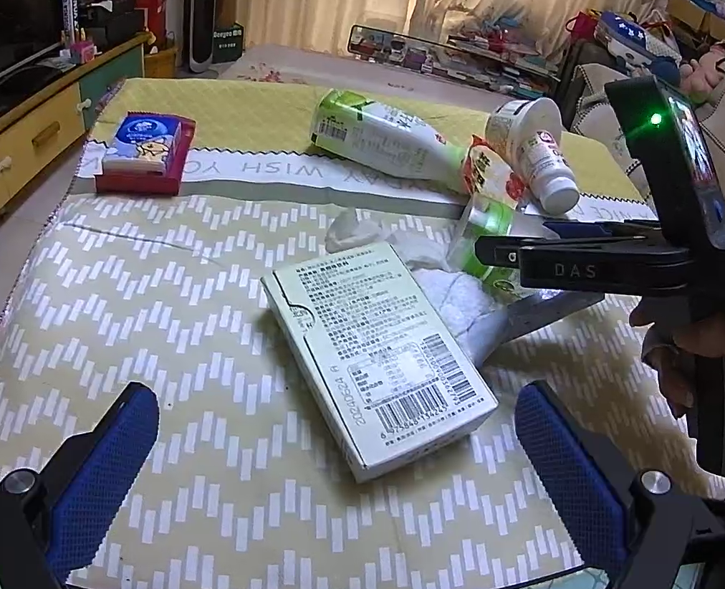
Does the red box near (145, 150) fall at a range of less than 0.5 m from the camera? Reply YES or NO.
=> YES.
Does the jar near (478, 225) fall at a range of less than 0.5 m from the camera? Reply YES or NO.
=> YES.
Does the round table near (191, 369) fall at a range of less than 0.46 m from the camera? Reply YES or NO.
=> YES.
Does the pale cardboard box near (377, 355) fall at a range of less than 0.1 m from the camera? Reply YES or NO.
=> NO.
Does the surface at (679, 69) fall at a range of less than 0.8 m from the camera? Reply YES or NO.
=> NO.
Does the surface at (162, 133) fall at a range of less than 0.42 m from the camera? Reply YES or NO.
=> YES.
